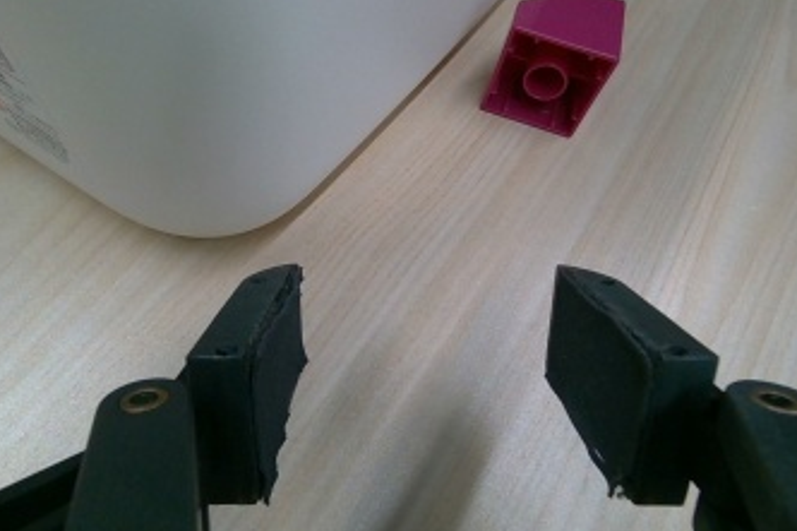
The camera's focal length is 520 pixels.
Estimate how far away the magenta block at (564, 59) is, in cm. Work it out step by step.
Real span ≈ 3.0 cm
Opposite edges: (508, 39), (607, 75)
Span in pixels = √((607 − 508)² + (75 − 39)²) = 105 px
Depth = focal length × real span ÷ span in pixels = 520 × 3.0 ÷ 105 = 14.9 cm
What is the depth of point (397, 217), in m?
0.149
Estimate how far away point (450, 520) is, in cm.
11.4
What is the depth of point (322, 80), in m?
0.105
